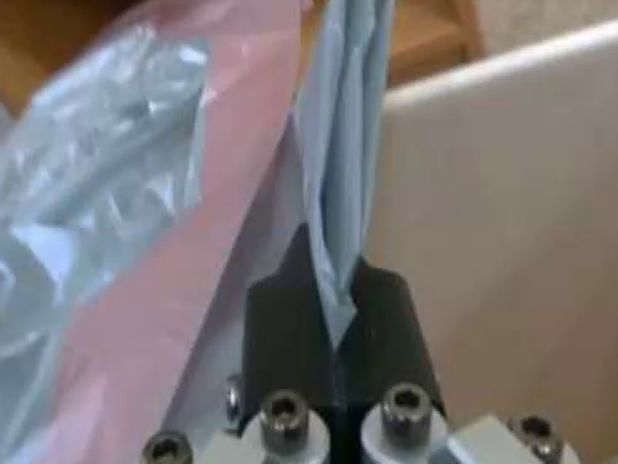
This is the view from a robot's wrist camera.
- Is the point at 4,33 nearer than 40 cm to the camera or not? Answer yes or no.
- no
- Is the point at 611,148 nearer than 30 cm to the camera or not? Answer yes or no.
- yes
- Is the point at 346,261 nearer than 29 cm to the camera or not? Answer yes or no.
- yes
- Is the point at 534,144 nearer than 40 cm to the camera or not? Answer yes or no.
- yes
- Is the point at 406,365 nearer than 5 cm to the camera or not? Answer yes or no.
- no
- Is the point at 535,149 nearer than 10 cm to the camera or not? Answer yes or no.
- no
